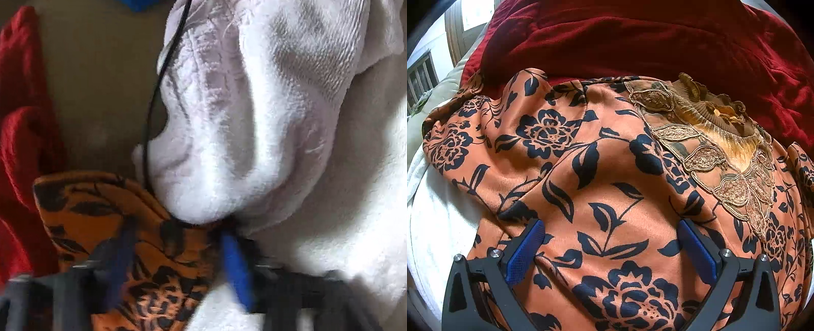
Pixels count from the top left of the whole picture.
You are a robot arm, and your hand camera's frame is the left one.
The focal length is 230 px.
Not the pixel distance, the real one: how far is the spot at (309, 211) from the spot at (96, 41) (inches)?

7.6

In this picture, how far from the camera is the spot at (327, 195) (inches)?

4.1

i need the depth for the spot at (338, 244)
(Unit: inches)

3.9

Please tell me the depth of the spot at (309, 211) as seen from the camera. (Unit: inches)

4.3

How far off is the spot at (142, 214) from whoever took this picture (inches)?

4.1

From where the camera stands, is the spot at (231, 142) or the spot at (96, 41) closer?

spot at (231, 142)

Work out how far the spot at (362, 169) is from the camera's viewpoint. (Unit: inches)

3.9

